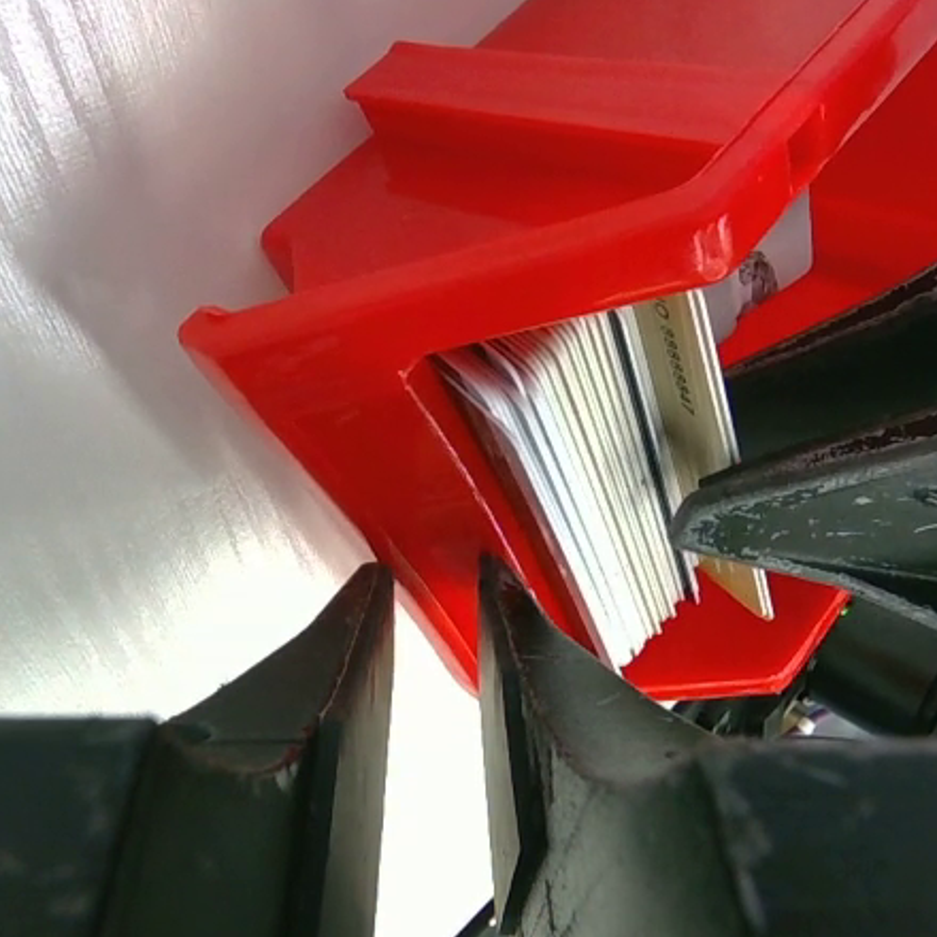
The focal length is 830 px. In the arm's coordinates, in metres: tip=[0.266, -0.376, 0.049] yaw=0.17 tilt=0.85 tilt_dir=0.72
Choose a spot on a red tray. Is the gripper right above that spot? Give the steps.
Red tray: pixel (595, 160)
Where the gripper would land: (433, 579)
Gap right in the image ~ 0.004 m
Gap up in the image ~ 0.072 m
Image right, in the arm's axes = (cos(yaw), sin(yaw)) = (cos(0.17), sin(0.17)) = (0.986, 0.169)
Image up, in the arm's axes = (-sin(yaw), cos(yaw)) = (-0.169, 0.986)
Move = gap right * image right + gap up * image up = 0.004 * (0.986, 0.169) + 0.072 * (-0.169, 0.986) = (-0.008, 0.072) m
Target = tip + move = (0.266, -0.376) + (-0.008, 0.072) = (0.258, -0.304) m
Length of the move = sqrt((-0.008)**2 + 0.072**2) = 0.072 m
Lined up (within 0.02 m)? 0.072 >= 0.02, so no
